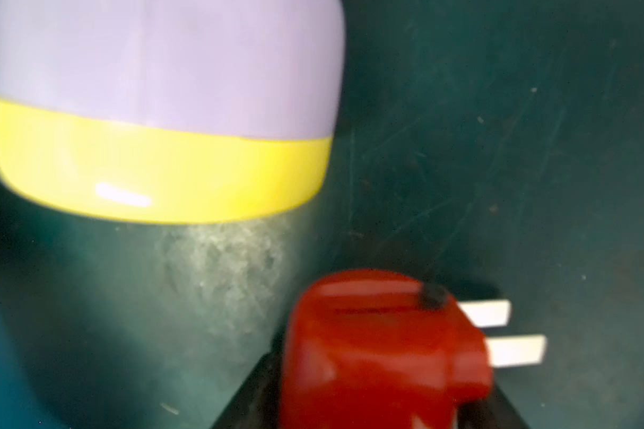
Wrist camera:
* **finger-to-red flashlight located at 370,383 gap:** 33 mm.
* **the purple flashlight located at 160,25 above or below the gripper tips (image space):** Above.
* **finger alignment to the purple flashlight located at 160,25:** Left by 25 mm and up by 83 mm.
